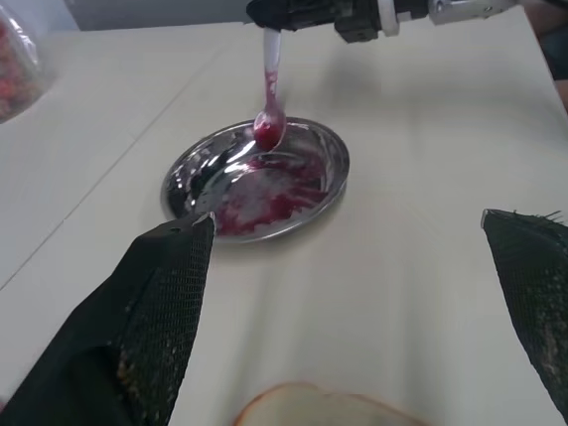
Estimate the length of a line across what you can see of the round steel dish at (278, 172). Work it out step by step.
Real size ≈ 13.4 cm
Edge pixels: (169, 209), (347, 150)
Size in pixels = sqrt((347 - 169)^2 + (209 - 150)^2) = 188 px
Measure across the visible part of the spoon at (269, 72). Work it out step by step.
Real size ≈ 9.8 cm
Edge pixels: (269, 29), (269, 150)
Size in pixels = 150 - 29 = 121 px
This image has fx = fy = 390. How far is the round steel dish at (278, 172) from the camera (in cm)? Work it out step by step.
Distance from the camera = focal length * real size / size in pixels = 390 * 13.4 / 188 = 27.8 cm
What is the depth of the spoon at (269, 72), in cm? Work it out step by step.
Distance from the camera = focal length * real size / size in pixels = 390 * 9.8 / 121 = 31.6 cm
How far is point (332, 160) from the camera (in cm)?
29.8
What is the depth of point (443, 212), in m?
0.26
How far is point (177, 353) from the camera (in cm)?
7.4
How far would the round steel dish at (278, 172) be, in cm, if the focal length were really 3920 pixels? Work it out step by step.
Distance from the camera = focal length * real size / size in pixels = 3920 * 13.4 / 188 = 279.4 cm
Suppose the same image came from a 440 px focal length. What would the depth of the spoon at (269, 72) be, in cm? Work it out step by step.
Distance from the camera = focal length * real size / size in pixels = 440 * 9.8 / 121 = 35.6 cm
